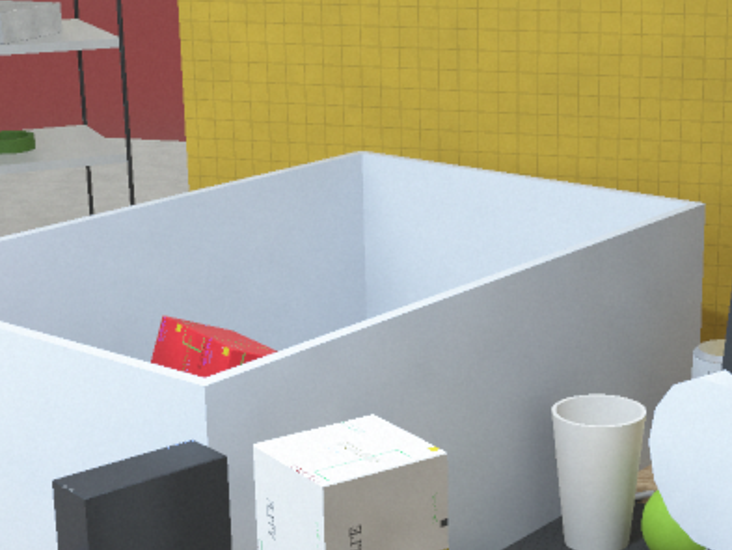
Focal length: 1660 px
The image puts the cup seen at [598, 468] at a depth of 1.25 meters.
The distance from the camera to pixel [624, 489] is 1.26 meters.
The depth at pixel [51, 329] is 1.42 meters.
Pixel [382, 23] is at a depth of 1.76 meters.
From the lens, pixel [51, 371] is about 1.11 meters away.
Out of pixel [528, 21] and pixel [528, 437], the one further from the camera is pixel [528, 21].
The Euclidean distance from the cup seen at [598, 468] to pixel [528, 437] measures 0.07 meters.
